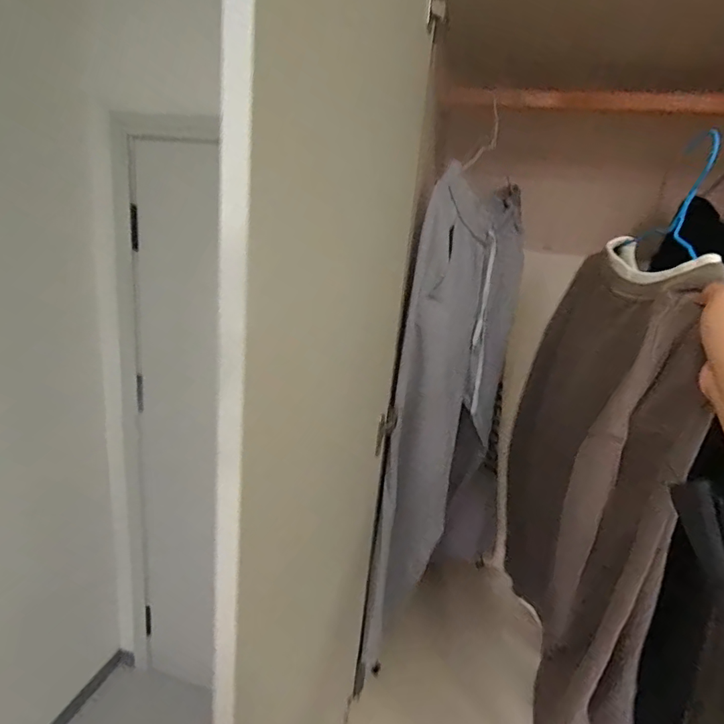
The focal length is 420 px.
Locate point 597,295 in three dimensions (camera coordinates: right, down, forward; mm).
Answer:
(334, -94, 602)

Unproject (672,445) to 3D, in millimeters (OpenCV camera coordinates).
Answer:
(301, 81, 413)

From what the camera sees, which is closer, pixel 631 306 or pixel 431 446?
pixel 631 306

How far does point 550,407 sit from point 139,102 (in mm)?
1198

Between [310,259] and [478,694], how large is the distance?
1.232 meters

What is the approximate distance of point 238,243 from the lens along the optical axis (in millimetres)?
234

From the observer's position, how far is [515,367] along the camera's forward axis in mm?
1081

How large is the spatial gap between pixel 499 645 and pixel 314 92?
1.294 metres

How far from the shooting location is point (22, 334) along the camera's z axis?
24.45 inches

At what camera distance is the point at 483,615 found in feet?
3.767

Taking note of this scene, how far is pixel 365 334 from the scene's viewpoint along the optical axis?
548 millimetres

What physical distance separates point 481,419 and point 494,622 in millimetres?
615

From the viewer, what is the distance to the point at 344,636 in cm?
70.4

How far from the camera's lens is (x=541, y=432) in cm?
75.5

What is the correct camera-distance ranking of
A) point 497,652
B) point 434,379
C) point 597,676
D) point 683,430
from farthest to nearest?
1. point 497,652
2. point 434,379
3. point 597,676
4. point 683,430

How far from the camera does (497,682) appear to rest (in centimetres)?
109.7

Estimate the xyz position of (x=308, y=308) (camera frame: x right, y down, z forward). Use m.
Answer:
(-0.062, -0.061, 0.490)

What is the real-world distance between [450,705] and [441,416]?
89.4cm

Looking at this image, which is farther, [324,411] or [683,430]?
[324,411]

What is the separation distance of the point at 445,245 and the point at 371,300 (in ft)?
0.724

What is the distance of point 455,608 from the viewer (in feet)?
3.886

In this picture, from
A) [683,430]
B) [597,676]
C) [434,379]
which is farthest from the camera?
[434,379]

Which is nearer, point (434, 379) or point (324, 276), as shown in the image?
point (324, 276)
